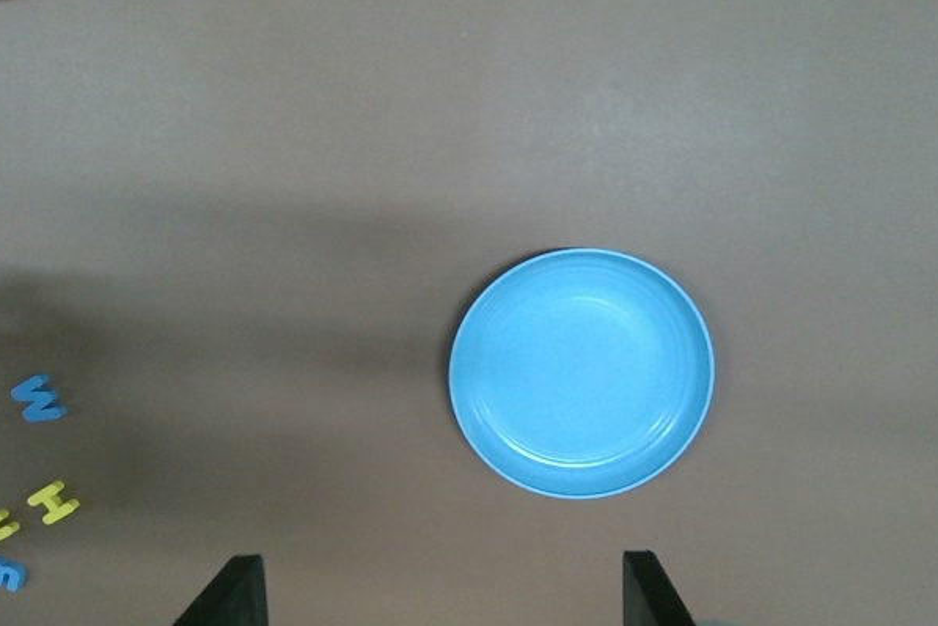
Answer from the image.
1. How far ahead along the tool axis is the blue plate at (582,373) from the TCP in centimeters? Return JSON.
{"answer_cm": 31.0}
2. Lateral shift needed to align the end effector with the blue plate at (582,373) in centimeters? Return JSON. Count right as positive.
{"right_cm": 8.8}
